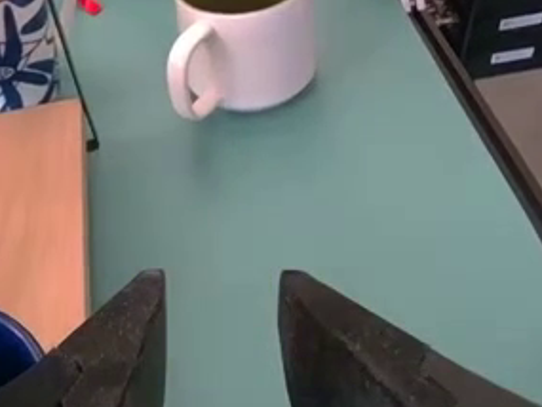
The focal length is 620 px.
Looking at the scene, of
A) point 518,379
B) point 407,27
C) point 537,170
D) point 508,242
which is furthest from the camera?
point 537,170

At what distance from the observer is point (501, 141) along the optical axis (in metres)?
0.431

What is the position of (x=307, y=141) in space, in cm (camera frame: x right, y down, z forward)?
(2.3, -4.3, 43.7)

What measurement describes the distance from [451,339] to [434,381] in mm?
286

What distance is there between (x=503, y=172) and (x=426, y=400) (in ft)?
1.236

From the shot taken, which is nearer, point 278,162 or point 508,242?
point 508,242

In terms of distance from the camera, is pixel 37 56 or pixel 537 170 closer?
pixel 37 56

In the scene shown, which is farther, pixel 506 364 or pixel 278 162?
pixel 278 162

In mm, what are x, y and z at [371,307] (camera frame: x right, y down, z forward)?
(53, 57, 354)

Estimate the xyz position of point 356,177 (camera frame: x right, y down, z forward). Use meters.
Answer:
(0.053, -0.017, 0.414)

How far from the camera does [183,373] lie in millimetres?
330

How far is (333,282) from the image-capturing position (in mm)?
364

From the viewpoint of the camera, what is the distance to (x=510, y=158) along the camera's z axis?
0.420 meters

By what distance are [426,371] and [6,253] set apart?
11.97 inches

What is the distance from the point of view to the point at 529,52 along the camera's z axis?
2.340 feet

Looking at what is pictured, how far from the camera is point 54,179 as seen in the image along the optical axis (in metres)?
0.363

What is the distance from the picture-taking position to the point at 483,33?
0.686 meters

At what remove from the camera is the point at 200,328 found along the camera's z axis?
0.347 meters

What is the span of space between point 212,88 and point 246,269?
0.137 meters

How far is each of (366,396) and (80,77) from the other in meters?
0.470

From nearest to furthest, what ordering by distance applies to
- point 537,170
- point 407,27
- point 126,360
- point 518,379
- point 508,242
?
point 126,360 < point 518,379 < point 508,242 < point 407,27 < point 537,170

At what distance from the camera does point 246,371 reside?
1.085 ft

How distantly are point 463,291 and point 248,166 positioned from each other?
15.5cm
